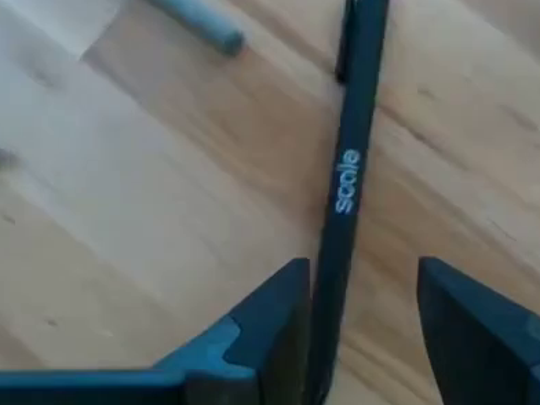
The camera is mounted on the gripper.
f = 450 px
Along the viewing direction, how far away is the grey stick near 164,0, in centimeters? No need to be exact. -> about 14 cm
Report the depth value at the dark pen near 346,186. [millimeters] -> about 129 mm
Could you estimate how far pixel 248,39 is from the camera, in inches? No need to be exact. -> about 6 in
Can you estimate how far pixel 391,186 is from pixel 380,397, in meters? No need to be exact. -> about 0.06 m
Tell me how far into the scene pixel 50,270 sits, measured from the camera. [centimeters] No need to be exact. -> about 14 cm
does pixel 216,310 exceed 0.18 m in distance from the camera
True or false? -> false
